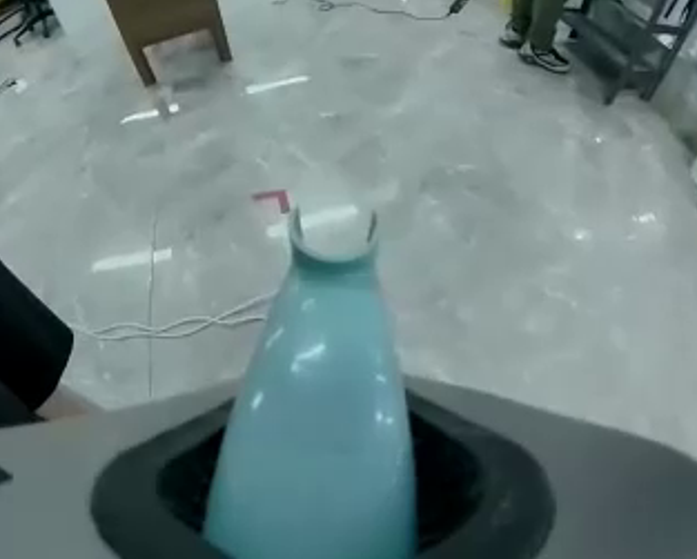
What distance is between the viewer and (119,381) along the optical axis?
0.778 m

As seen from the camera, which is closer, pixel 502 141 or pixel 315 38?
pixel 502 141

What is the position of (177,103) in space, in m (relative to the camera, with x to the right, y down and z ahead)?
(-0.763, -0.752, 1.243)

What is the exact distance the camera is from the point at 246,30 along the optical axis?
1526 mm

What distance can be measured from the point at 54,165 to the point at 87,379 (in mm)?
995

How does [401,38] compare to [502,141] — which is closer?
[502,141]

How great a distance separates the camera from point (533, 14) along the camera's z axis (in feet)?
3.815

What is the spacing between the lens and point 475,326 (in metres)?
0.850

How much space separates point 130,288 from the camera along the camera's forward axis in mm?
885

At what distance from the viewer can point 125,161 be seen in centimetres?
109.8

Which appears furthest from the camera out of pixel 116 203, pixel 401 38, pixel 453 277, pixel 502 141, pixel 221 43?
pixel 401 38

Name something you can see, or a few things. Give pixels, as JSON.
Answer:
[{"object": "teal dustpan handle", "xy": [301, 448]}]

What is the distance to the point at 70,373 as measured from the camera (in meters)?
0.780

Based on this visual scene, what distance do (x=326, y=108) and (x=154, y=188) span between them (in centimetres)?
71.6

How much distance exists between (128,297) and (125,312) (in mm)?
48

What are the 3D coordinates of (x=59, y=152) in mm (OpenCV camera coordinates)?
(-1302, -511, 1140)

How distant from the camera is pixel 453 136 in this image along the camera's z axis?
1.134m

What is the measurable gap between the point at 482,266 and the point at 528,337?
0.743ft
